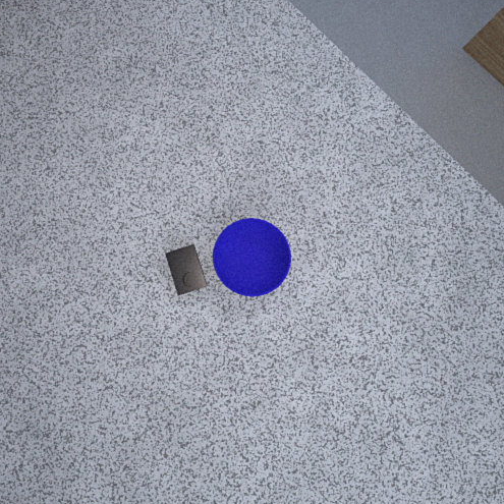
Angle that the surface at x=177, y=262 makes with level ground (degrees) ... 0
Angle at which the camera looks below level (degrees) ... 83
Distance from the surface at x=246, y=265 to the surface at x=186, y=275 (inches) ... 4
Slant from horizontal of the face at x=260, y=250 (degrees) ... 0
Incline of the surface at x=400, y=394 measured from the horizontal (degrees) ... 0
